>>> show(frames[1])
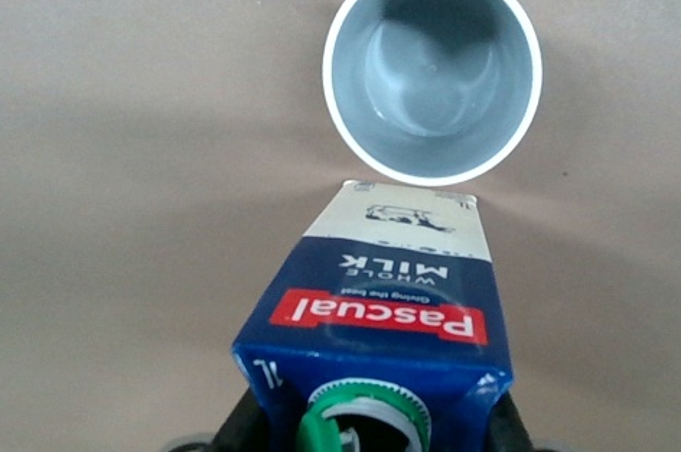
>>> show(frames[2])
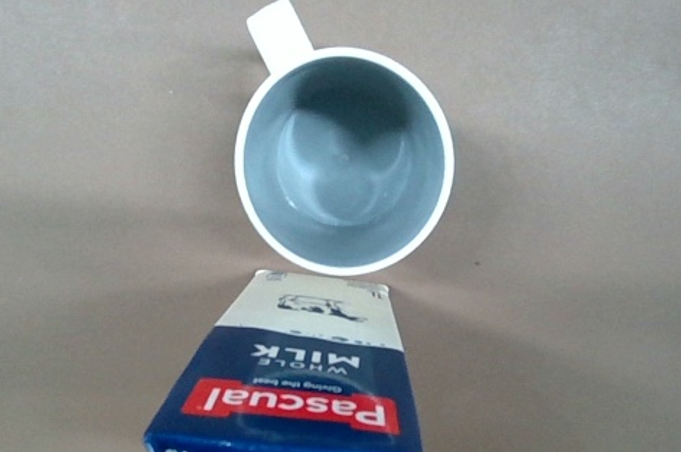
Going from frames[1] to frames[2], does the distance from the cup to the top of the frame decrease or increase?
Increase.
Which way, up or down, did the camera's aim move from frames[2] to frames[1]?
Down.
